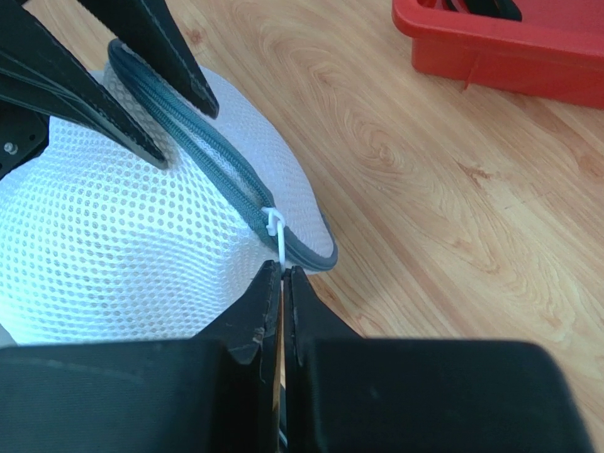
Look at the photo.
> how far away is point (85,111) from the camera in this shot
Measure in cm. Leave out the unit.
12.9
> Compute the norm of the vector from point (586,183) to point (465,216). Measure in cm. Leave out the unit.
8.2
> Is point (162,107) nearer to the camera than point (494,325), or the other way round?
point (162,107)
> Would point (465,216) be more than 60 centimetres from the camera in this shot?
no
> Between point (494,104) and point (194,266), which is further from where the shot was taken?
point (494,104)
